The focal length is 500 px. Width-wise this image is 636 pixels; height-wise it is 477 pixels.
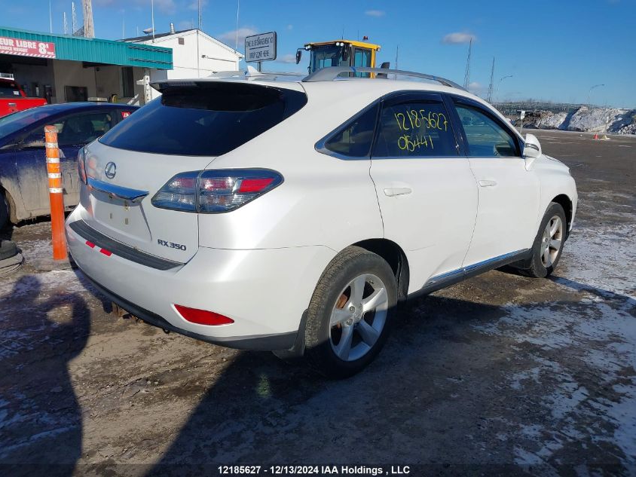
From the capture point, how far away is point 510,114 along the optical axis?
70832 mm

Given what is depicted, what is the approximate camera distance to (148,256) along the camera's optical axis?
105 inches

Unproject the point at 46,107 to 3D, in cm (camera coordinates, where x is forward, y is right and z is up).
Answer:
(651, -351, 169)

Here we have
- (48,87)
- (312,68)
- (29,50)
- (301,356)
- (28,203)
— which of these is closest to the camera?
(301,356)

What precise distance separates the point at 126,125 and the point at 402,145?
1.79m

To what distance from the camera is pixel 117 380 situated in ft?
9.82

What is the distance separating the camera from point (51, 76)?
25.9 meters

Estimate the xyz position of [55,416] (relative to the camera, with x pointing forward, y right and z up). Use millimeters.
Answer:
(2630, -1369, -927)

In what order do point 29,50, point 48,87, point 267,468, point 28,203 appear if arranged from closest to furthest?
point 267,468 → point 28,203 → point 29,50 → point 48,87

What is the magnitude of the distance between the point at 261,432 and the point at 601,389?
6.77 feet

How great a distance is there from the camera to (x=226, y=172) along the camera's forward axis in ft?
7.94

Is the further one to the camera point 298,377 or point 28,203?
point 28,203

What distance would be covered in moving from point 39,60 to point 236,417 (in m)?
28.7

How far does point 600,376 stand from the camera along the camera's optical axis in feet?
10.5

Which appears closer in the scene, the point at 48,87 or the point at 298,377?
the point at 298,377

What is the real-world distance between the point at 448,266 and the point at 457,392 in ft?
3.13

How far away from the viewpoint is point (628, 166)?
17.8m

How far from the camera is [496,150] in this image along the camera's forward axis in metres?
4.20

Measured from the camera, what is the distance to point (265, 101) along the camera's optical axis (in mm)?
2779

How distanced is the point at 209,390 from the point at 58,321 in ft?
5.14

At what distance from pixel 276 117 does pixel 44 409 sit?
199 centimetres

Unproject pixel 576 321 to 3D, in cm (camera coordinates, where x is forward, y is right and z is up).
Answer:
(409, 209, -67)
